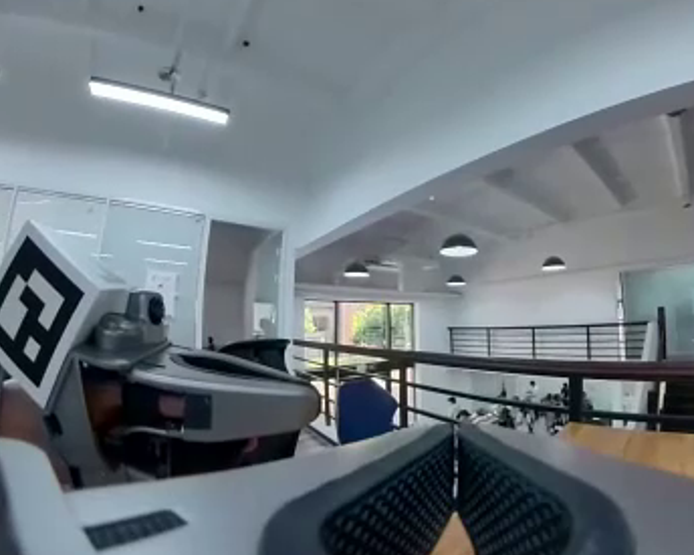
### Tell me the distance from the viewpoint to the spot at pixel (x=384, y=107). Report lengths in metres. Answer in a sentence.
Looking through the camera, the spot at pixel (x=384, y=107) is about 2.622 metres away.

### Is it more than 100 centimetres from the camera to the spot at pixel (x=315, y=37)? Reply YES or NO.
YES

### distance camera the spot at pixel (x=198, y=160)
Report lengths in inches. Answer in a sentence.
From the viewpoint of this photo, the spot at pixel (x=198, y=160) is 140.1 inches away.

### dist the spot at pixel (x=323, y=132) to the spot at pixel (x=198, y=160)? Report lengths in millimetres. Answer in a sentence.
The straight-line distance between the spot at pixel (x=323, y=132) and the spot at pixel (x=198, y=160) is 1541 millimetres.

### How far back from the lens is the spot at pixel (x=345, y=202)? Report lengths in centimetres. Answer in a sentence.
Seen from the camera, the spot at pixel (x=345, y=202) lies at a depth of 296.6 centimetres.

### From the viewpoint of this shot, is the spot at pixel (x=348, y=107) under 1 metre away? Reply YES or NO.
NO

